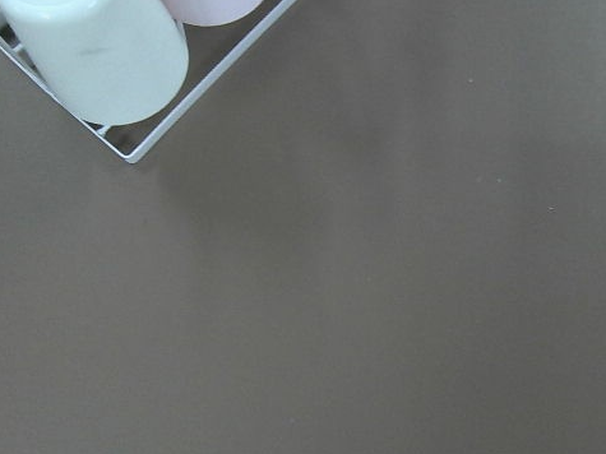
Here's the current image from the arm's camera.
Operator: If I'm looking through this camera, how far away is the spot at x=248, y=384?
Robot: 38.4 cm.
Operator: Would you say the spot at x=12, y=439 lies more than 20 cm from where the camera is? Yes or no?
Robot: Yes.
Operator: Compute the norm of the vector from the spot at x=425, y=56 to the spot at x=309, y=181.
Robot: 12.7 cm.
Operator: For this image, is the spot at x=425, y=56 less than 80 cm away from the camera? Yes or no?
Robot: Yes.
Operator: How far are the spot at x=476, y=161 and the spot at x=248, y=384 from each other?
Robot: 21.9 cm.
